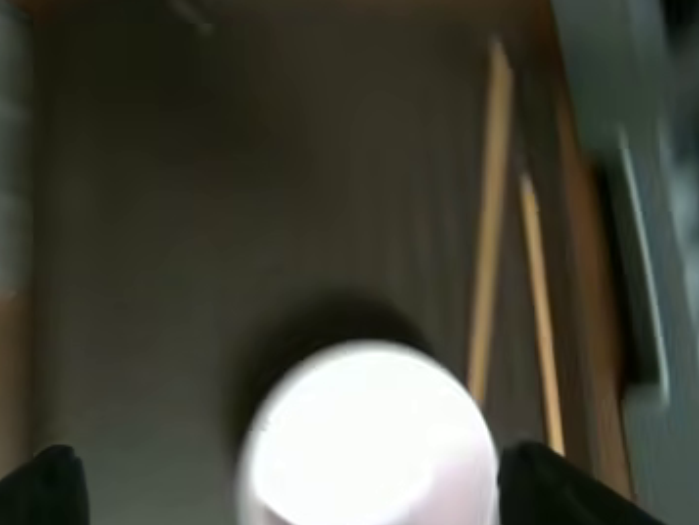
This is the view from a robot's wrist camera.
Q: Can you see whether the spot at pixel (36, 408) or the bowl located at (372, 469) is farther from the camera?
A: the bowl located at (372, 469)
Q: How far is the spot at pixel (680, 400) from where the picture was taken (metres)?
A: 0.365 metres
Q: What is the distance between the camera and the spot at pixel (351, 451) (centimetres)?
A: 33.0 centimetres
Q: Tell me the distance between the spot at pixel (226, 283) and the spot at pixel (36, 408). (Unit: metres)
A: 0.107 metres
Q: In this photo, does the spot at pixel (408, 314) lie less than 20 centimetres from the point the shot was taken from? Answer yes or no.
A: no
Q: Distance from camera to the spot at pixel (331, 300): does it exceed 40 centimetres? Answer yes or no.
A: no
